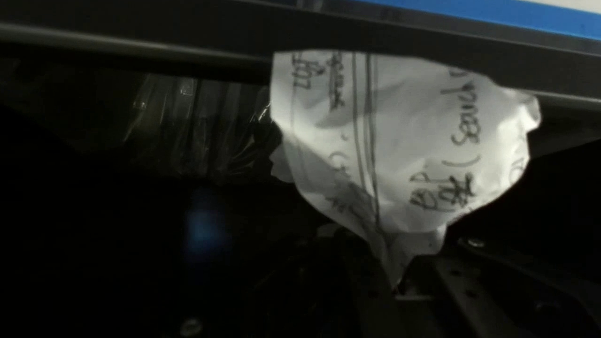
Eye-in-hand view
Question: Between the surface at <200, 131> and the surface at <65, 135>, what's the distance in inches? Just the number.
Answer: 8.2

Question: Could you estimate how far the surface at <65, 135> is from the camera in inches? Just the number.
Answer: 9.9

Question: How far would I have to move to get from the surface at <241, 71> to the surface at <216, 38> in a straight line in inches? Just the number.
Answer: 0.5

Question: Estimate how far from the lens the surface at <38, 46> is. Answer in inches. Just the number.
Answer: 3.7

Question: camera to the surface at <321, 38> distance pls
Answer in inches. Just the number.
Answer: 4.2

Question: How far apart are the surface at <517, 23> and the surface at <321, 38> in real space, point to point in inches? Just the number.
Answer: 3.0

Question: From the viewpoint of this shot, is the surface at <241, 71> under 3 inches away?
Answer: No.

Question: So how far away from us is the surface at <200, 131> in this picture in inches? Just the number.
Answer: 17.9

